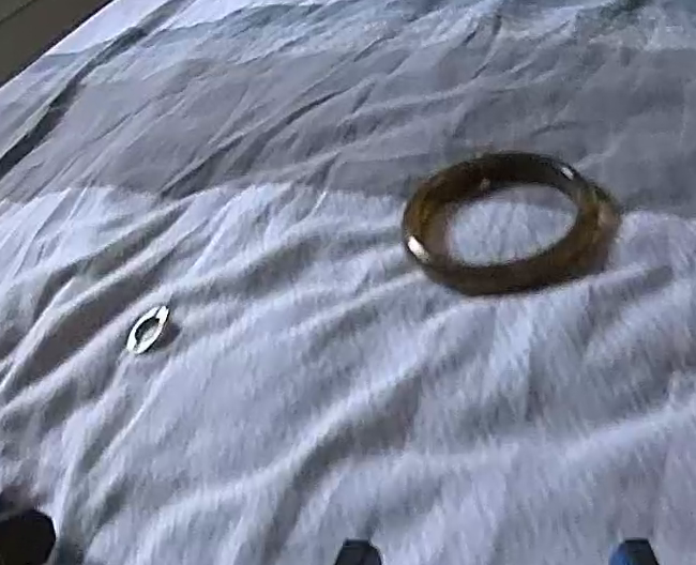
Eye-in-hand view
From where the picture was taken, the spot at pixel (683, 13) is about 13.9 in away.
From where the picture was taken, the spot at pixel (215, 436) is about 8.4 in away.
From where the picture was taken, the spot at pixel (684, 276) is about 7.8 in away.
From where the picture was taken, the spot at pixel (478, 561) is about 6.0 in away.
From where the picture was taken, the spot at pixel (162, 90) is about 18.8 in away.
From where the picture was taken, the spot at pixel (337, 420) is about 7.9 in away.
